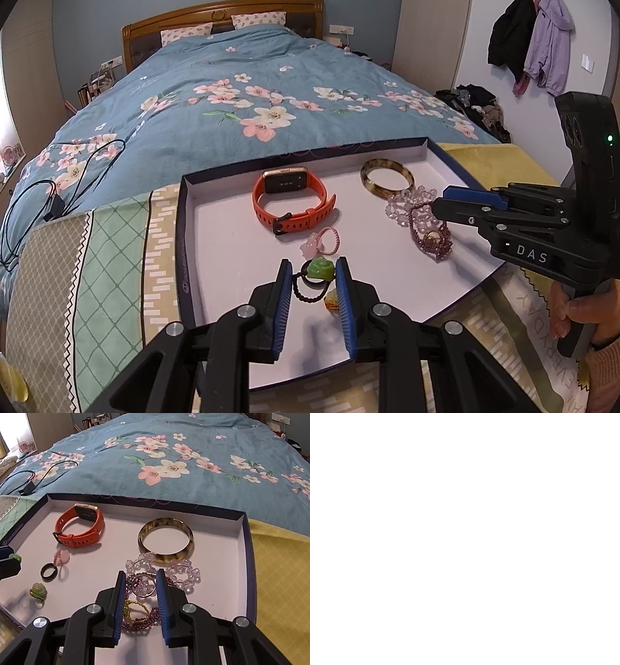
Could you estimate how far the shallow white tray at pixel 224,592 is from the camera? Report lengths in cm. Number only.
15.2
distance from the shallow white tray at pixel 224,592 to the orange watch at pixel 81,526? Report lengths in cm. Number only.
19.4
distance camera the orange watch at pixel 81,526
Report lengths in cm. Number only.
22.5
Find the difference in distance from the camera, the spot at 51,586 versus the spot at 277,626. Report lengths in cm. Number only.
4.4
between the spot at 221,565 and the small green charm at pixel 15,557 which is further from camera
spot at 221,565
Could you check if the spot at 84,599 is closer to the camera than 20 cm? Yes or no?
Yes.
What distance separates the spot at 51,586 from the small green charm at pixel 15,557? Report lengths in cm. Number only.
5.2
